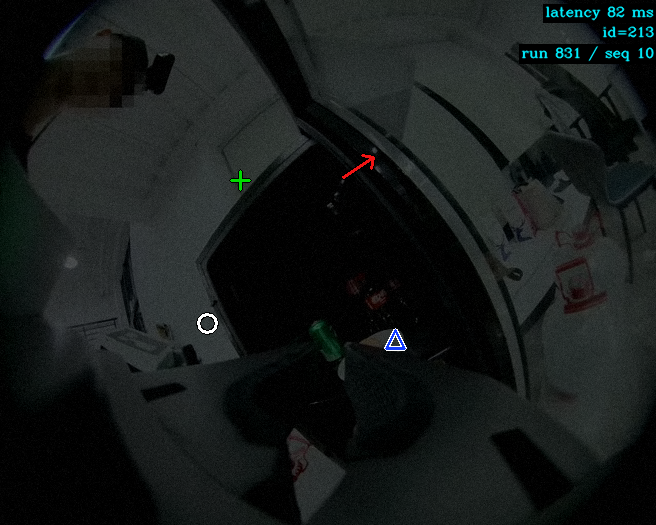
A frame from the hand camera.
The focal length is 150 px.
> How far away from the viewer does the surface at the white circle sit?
90.9 cm.
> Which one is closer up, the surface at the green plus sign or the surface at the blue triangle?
The surface at the blue triangle.
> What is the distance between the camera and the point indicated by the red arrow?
12.4 cm.
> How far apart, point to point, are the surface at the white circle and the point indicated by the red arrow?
132.5 cm.
